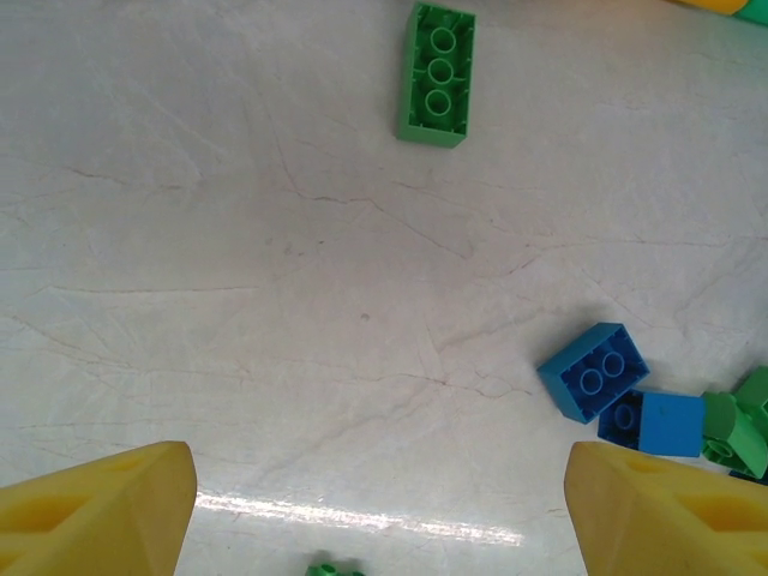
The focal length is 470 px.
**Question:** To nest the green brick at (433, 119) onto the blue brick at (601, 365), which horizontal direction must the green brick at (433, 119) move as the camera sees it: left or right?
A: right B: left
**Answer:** A: right

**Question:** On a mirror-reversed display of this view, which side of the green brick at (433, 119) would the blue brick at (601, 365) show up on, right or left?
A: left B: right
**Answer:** A: left

